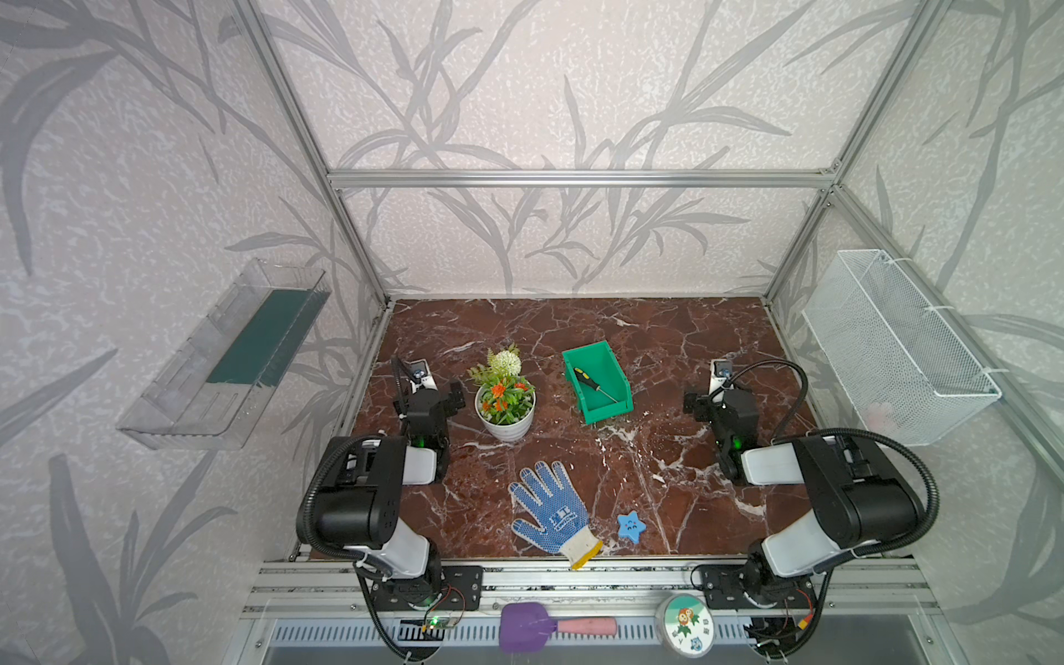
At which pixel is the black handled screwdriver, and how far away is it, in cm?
(584, 377), 103.0 cm
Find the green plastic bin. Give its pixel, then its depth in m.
(596, 378), 1.053 m
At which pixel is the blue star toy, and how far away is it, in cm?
(631, 526), 81.1 cm
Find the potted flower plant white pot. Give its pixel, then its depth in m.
(504, 401), 0.824 m
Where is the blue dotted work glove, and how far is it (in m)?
(564, 529), 0.818 m
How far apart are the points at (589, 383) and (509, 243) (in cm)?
44.6
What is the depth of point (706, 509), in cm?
84.6
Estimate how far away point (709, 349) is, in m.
1.116
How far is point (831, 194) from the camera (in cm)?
97.6
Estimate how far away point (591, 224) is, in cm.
109.6
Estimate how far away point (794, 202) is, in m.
1.043
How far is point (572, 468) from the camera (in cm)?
90.1
